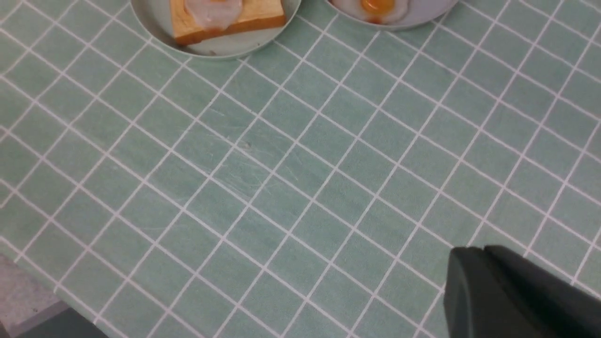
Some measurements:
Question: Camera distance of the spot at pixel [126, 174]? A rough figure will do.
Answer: about 44 centimetres

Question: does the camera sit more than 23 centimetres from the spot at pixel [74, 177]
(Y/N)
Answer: Y

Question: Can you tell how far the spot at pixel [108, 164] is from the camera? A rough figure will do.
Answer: about 44 centimetres

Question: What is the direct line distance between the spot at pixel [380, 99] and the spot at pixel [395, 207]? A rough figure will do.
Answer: about 12 centimetres

